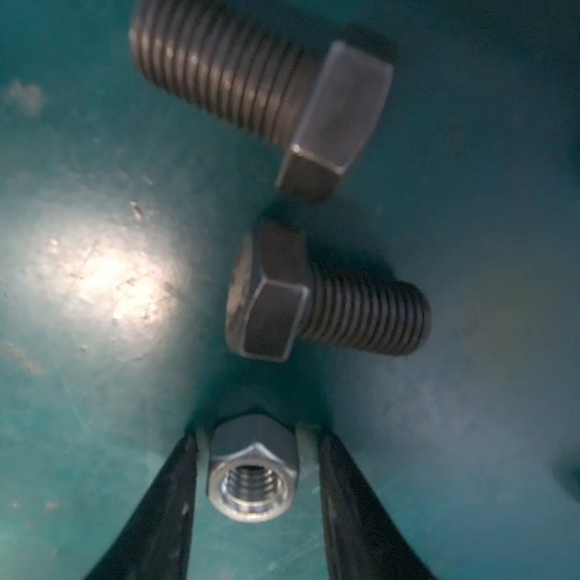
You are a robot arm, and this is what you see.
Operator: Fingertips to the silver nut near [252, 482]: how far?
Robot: 0.2 inches
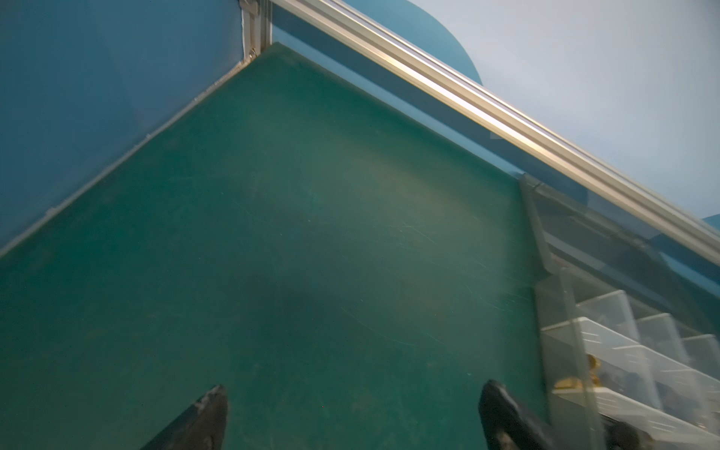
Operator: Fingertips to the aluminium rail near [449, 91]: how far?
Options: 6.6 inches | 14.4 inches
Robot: 14.4 inches
